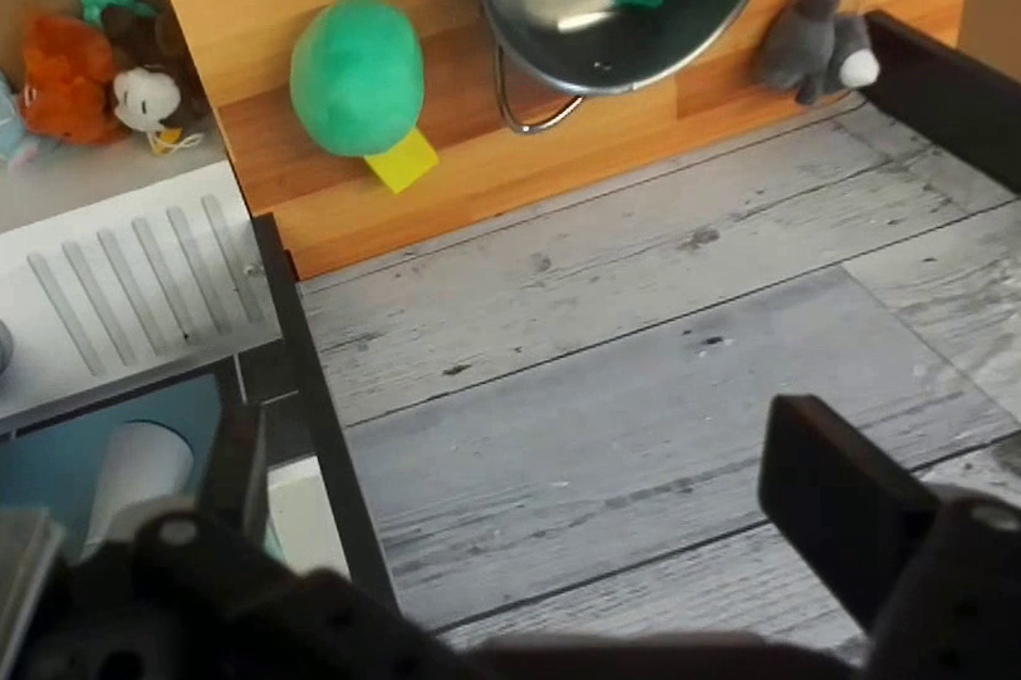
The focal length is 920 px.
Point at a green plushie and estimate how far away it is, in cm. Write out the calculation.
Pixel: (356, 55)
Endpoints: (290, 77), (422, 77)
Apparent size = 422 - 290 = 132 px
Actual size ≈ 5.7 cm
Depth = focal length · actual size / apparent size = 920 · 5.7 / 132 = 39.7 cm
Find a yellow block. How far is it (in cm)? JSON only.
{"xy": [401, 164], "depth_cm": 43.8}
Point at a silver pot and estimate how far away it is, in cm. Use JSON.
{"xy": [595, 45], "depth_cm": 42.2}
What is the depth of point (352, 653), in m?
0.09
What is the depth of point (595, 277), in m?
0.44
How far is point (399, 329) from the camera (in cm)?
44.9
